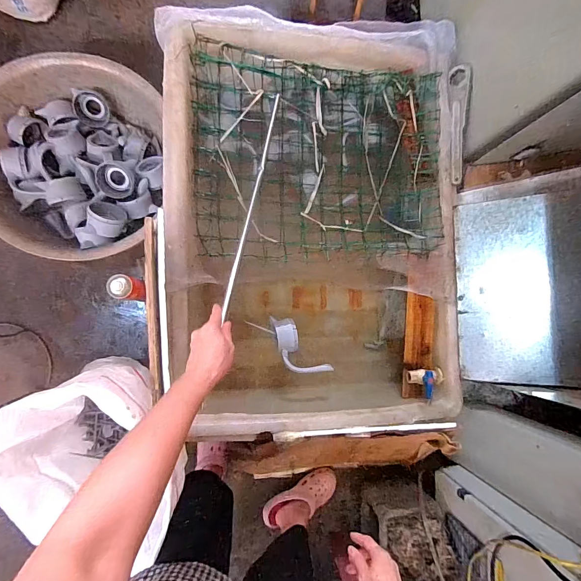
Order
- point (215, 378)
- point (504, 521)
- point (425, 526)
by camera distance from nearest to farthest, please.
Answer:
point (215, 378) → point (504, 521) → point (425, 526)

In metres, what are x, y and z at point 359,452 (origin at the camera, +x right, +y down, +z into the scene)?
(0.214, 0.503, 1.033)

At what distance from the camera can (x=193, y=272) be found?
86.4 centimetres

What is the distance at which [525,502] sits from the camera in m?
0.80

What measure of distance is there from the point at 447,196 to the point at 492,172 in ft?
0.50

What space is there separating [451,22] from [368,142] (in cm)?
43.8

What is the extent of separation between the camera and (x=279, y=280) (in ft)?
3.52

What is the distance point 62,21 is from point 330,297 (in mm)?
1202

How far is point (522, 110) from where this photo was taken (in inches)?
32.68

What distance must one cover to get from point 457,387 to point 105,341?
106.1 centimetres

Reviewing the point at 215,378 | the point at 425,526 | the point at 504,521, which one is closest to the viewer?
the point at 215,378

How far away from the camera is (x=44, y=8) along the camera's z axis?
3.378 feet

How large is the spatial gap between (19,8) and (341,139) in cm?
102.2

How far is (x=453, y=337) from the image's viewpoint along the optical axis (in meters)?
0.96

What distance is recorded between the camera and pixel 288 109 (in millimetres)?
971

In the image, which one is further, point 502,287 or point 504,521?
point 502,287

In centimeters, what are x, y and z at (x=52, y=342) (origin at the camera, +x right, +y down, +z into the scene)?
(-73.0, 15.8, 103.7)

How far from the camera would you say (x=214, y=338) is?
1.605 ft

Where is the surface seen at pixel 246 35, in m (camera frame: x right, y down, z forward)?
(-0.117, -0.686, 0.919)

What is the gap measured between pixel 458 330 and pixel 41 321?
4.064 feet

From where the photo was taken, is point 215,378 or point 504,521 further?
point 504,521

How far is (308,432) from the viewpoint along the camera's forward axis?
810 millimetres

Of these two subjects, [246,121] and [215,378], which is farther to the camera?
[246,121]
